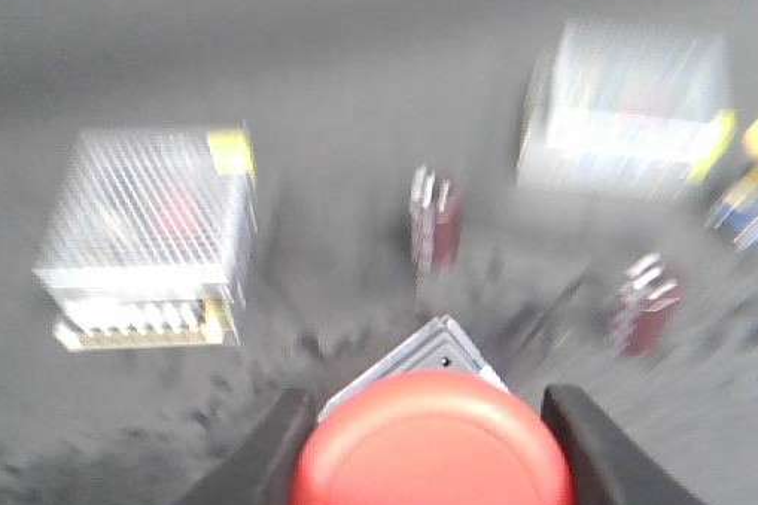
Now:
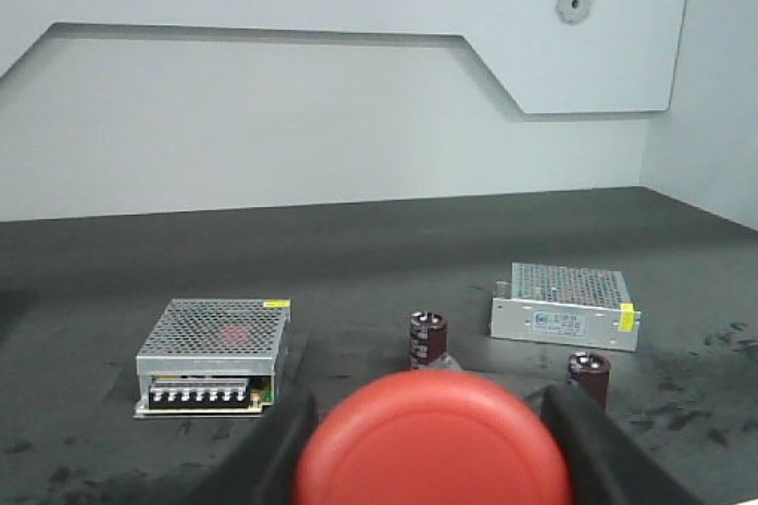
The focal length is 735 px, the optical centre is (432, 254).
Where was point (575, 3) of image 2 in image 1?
out of view
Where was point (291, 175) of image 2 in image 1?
out of view
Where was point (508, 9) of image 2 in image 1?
out of view
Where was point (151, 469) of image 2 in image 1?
[86, 443]
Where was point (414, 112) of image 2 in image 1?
out of view
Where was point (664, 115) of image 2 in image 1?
out of view
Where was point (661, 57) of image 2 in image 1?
out of view
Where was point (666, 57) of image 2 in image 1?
out of view
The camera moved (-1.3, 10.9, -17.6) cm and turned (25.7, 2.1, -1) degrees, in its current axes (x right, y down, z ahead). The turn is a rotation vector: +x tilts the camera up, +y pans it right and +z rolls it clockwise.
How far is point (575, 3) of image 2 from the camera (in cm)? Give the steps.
Same point in image 1: out of view, so can't triangulate
Depth ≈ 106.2 cm
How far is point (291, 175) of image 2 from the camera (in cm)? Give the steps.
Same point in image 1: out of view, so can't triangulate
Depth ≈ 102.3 cm
